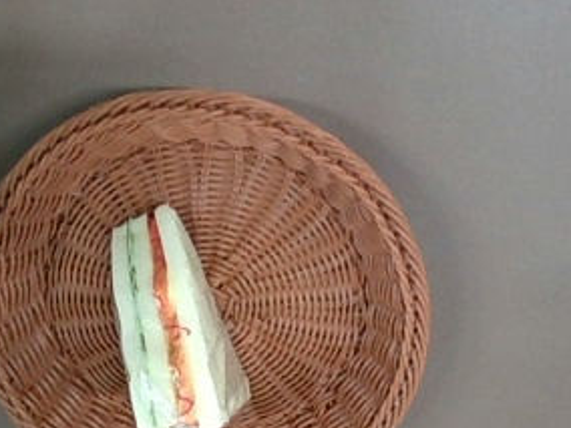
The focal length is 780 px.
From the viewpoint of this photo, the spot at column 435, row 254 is 53 centimetres away.
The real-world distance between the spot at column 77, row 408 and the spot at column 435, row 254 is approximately 27 centimetres.
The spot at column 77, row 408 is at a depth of 55 centimetres.
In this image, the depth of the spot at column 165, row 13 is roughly 50 centimetres.
